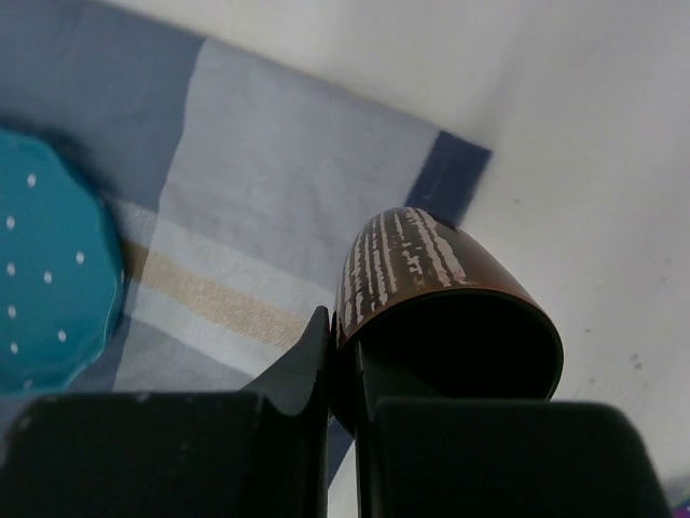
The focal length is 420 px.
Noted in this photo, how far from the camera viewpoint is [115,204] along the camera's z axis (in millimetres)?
284

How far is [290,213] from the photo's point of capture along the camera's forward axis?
0.863 feet

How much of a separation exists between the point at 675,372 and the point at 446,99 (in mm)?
207

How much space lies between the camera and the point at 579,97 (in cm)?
22.6

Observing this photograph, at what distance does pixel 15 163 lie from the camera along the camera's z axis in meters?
0.286

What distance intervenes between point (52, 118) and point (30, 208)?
65 millimetres

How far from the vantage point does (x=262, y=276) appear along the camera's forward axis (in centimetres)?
27.3

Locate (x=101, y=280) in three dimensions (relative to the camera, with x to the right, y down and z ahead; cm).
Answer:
(-17.2, 1.3, 29.0)

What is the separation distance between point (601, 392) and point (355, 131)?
21.5 centimetres

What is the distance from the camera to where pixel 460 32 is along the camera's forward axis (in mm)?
230

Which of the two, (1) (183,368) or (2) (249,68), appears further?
(1) (183,368)

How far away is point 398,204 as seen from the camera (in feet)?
0.823

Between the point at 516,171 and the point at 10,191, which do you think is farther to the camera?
the point at 10,191

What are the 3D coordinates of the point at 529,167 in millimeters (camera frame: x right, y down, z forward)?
(102, -53, 237)

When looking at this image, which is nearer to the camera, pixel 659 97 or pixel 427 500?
pixel 427 500

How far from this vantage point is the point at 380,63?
23.9 centimetres

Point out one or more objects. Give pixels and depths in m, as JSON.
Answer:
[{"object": "brown cup", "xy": [414, 264], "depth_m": 0.119}]

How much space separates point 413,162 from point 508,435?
0.739ft
